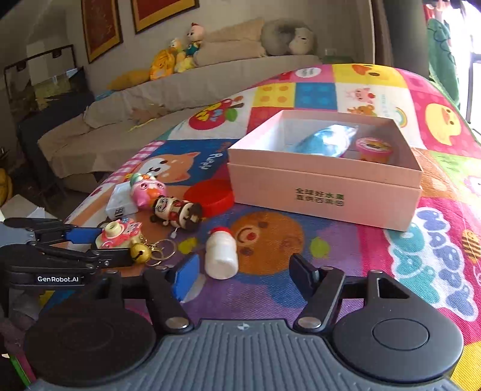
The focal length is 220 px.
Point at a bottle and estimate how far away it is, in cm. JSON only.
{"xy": [221, 254], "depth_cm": 17.0}
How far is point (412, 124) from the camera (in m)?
0.38
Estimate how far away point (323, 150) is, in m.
0.24
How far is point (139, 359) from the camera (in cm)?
3.9
